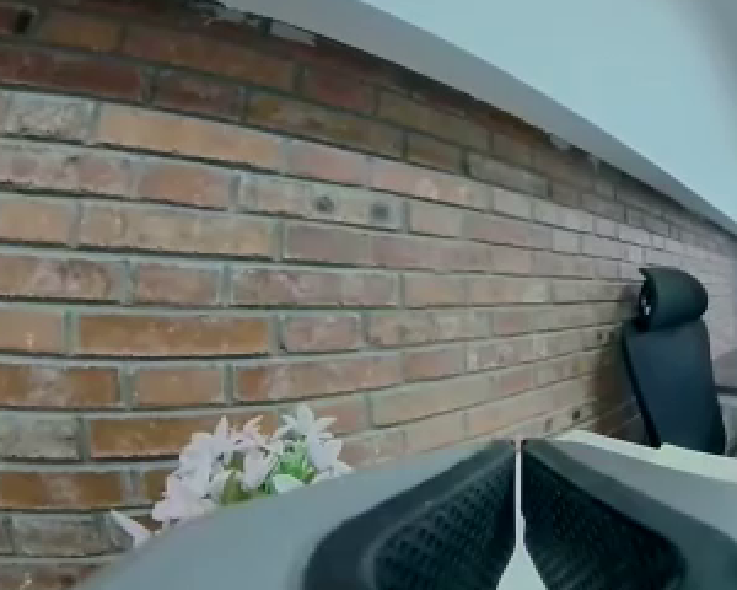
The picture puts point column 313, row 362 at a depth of 52.6 cm.
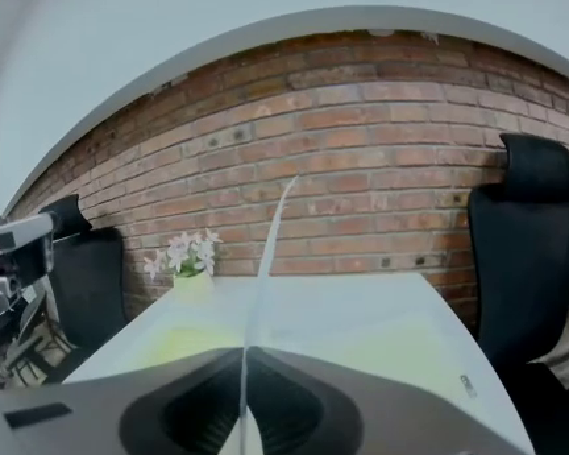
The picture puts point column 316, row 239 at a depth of 58.9 cm.
